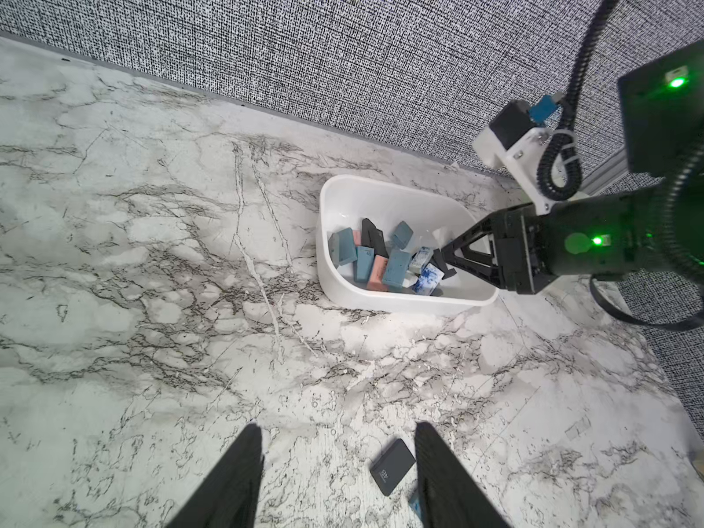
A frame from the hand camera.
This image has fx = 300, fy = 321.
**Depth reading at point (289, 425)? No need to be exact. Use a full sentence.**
As far as I can tell, point (289, 425) is 275 mm from the camera.

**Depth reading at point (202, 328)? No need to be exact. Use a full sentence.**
As far as I can tell, point (202, 328) is 284 mm from the camera.

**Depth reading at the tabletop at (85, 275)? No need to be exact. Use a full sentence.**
As far as I can tell, the tabletop at (85, 275) is 264 mm from the camera.

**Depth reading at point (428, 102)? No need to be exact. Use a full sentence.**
As far as I can tell, point (428, 102) is 546 mm from the camera.

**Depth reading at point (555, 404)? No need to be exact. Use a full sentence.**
As far as I can tell, point (555, 404) is 420 mm from the camera.

